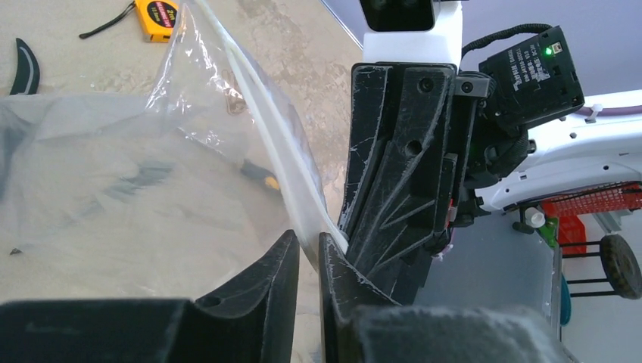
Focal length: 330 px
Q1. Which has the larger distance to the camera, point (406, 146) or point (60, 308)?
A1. point (406, 146)

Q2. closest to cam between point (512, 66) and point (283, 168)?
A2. point (283, 168)

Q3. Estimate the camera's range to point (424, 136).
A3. 16.9 centimeters

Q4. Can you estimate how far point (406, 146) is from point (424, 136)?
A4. 1.0 centimeters

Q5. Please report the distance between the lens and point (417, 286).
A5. 56.5 centimeters

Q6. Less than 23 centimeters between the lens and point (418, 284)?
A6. nope

